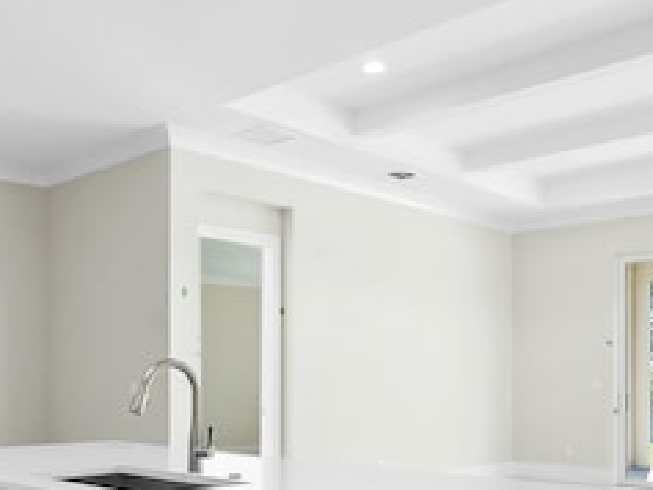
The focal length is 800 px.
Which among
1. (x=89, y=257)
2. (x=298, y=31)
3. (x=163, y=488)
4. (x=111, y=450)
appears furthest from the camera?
(x=89, y=257)

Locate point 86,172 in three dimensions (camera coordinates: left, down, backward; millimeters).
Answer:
(1937, -551, -6558)

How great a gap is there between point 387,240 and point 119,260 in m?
2.50

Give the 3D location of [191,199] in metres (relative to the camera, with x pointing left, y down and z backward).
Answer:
(0.98, -0.30, -5.87)

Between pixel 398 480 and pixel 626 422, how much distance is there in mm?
6506

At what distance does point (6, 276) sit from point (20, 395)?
3.26ft

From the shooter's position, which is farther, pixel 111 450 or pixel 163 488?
pixel 111 450

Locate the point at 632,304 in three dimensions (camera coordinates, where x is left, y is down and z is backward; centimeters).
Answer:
(-312, 64, -815)

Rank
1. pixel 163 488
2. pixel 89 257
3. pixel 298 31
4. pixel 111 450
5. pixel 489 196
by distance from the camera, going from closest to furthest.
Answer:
pixel 163 488 → pixel 111 450 → pixel 298 31 → pixel 89 257 → pixel 489 196

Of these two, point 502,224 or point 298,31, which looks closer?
point 298,31

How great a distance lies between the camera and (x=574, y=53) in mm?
4822

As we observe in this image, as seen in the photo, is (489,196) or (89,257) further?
(489,196)

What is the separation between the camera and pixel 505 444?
850 cm

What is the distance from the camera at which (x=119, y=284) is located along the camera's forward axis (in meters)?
6.05

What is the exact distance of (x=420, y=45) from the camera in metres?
4.84

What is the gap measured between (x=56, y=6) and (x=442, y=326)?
4973mm

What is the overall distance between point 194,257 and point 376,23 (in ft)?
7.92

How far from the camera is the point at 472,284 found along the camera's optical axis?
831 centimetres

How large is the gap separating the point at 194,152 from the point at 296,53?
1.65m

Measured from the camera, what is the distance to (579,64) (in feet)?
15.7

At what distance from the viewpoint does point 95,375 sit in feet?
20.2

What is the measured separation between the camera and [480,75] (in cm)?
528

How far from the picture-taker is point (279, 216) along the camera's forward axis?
661 cm
